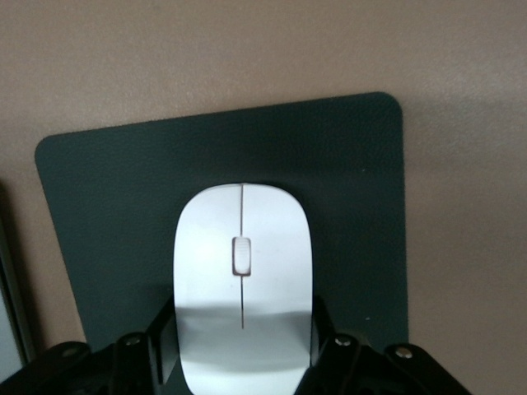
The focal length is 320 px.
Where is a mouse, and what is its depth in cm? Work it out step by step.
Position in the image: (244, 261)
Edges: (174, 288), (312, 288)
Apparent size = 312 - 174 = 138 px
True size: about 5.6 cm
Depth = focal length * true size / apparent size = 320 * 5.6 / 138 = 13.0 cm
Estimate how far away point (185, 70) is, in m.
0.13
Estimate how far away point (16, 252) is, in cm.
15.1
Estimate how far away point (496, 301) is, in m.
0.16
